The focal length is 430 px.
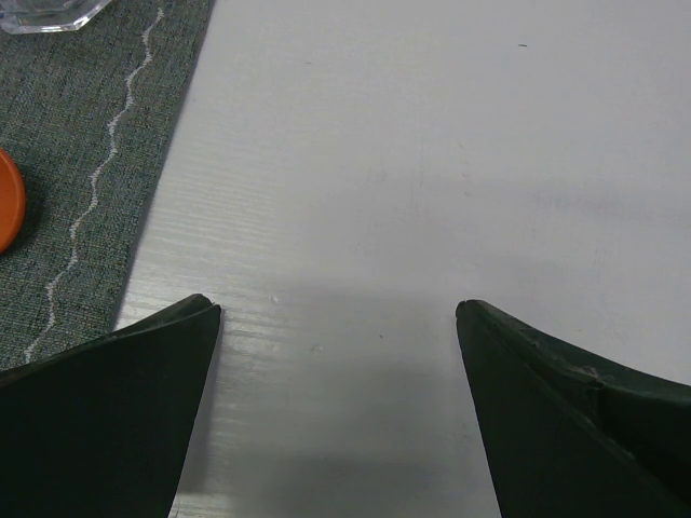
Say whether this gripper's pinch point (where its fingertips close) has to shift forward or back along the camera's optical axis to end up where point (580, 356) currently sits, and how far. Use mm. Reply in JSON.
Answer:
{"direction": "back", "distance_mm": 57}

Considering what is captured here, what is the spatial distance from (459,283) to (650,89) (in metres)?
0.151

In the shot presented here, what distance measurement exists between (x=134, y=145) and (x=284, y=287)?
0.082m

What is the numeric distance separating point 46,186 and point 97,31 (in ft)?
0.238

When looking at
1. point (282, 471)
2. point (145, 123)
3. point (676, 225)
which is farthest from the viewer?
point (676, 225)

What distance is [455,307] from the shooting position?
0.166 meters

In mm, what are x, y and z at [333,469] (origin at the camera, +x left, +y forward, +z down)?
(3, 144, 73)

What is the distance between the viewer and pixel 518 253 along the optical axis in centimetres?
17.6

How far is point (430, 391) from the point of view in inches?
6.11

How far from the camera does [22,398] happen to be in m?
0.062

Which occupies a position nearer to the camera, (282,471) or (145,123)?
(282,471)

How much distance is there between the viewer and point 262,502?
13.8 cm

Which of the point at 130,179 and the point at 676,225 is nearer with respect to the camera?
the point at 130,179

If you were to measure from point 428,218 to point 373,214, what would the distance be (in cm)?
2.3

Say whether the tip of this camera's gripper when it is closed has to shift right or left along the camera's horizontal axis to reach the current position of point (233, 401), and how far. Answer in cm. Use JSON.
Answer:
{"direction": "left", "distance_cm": 3.5}

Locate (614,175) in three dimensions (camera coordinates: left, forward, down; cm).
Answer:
(-12.5, 19.3, -3.7)

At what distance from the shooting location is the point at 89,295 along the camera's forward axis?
0.147 m

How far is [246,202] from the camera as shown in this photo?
166mm

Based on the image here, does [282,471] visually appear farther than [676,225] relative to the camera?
No

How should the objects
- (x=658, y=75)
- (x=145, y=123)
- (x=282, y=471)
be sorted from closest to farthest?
(x=282, y=471)
(x=145, y=123)
(x=658, y=75)

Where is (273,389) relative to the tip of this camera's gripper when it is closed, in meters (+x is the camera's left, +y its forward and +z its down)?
(0.022, -0.001, 0.028)

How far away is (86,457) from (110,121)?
0.136 m

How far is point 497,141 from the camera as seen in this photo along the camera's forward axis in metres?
0.190

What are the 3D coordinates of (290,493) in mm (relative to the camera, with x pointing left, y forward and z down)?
(17, 140, 79)

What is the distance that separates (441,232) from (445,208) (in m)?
0.011

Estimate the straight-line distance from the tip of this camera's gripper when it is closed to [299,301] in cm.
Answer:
1.6

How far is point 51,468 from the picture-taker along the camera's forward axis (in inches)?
2.62
